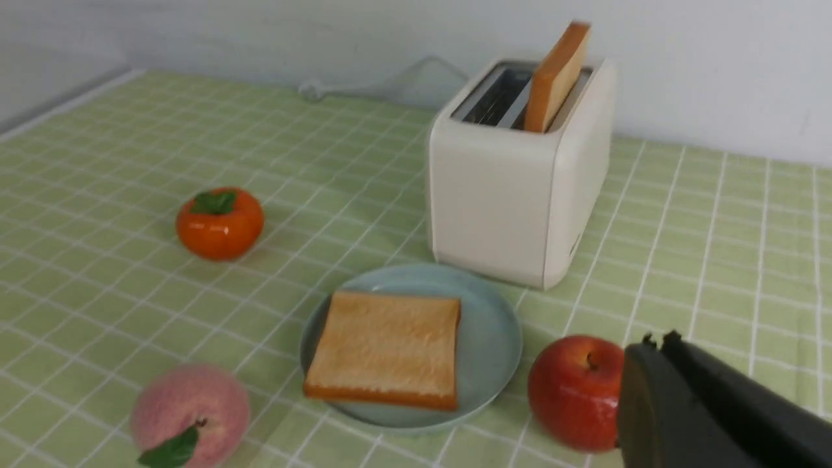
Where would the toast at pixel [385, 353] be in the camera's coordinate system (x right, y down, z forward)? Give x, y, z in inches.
(-1.3, 3.4, 18.3)
